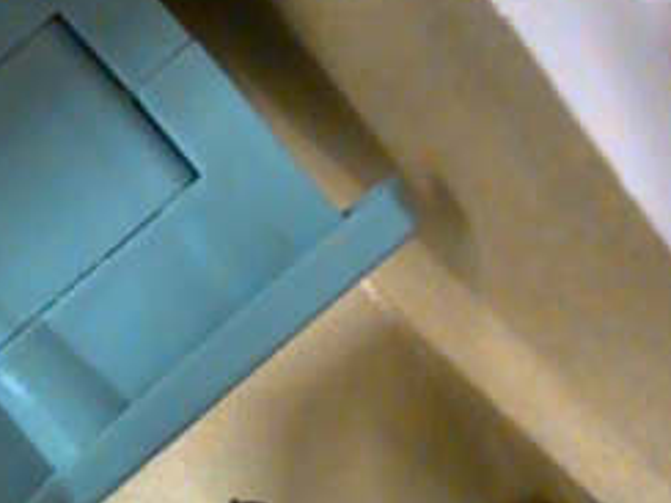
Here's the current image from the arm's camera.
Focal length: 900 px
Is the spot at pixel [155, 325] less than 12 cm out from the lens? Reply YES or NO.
YES

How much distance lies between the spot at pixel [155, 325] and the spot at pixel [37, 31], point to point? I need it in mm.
33 mm

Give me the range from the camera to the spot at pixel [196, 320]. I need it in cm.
9.3 cm

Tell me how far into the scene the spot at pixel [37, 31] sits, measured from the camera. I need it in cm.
8.9 cm

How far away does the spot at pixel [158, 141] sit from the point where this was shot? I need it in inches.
3.7 in

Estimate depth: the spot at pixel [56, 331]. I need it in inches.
3.5 in

